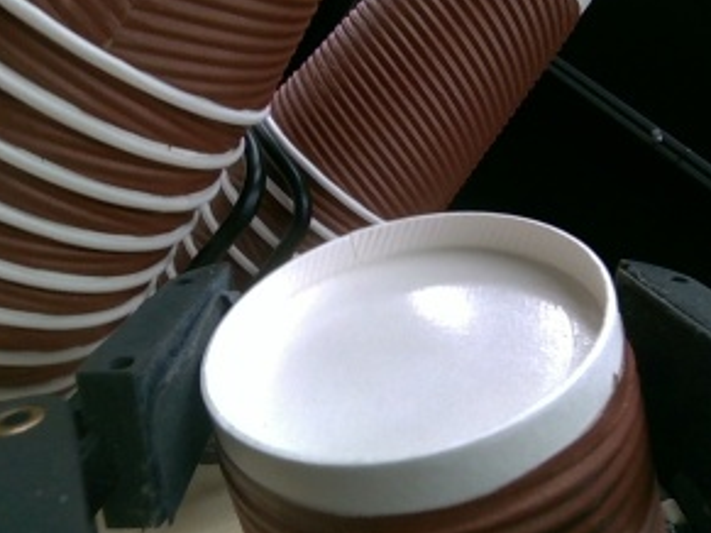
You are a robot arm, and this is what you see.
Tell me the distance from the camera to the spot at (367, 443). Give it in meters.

0.069 meters

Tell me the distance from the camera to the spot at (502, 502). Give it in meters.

0.063 meters

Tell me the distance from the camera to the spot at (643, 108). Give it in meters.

1.113 meters

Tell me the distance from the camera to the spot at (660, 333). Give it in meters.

0.081 meters

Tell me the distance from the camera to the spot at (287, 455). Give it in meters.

0.066 meters

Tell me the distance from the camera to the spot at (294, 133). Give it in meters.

0.194 meters

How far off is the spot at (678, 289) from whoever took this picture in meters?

0.084 meters

